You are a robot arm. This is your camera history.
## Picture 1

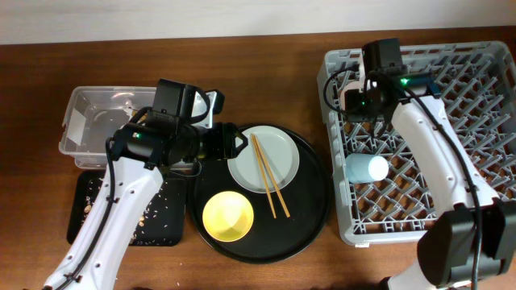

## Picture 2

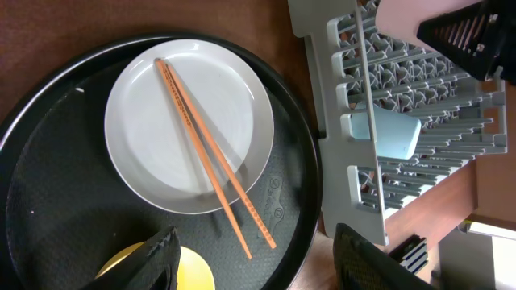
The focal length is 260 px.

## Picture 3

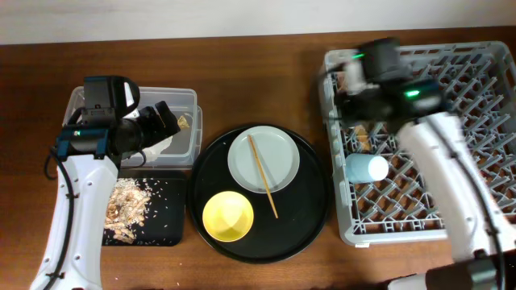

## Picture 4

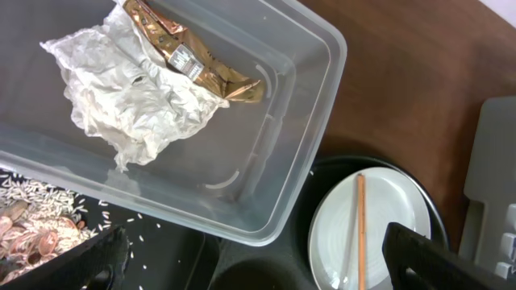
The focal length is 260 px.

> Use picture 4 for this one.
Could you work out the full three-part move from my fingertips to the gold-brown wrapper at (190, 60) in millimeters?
left: 64, up: 36, forward: 186
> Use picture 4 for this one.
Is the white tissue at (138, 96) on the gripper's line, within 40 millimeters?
no
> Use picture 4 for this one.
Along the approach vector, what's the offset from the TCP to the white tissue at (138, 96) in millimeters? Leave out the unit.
152
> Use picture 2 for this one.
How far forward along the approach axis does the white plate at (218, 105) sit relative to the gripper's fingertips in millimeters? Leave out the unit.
230
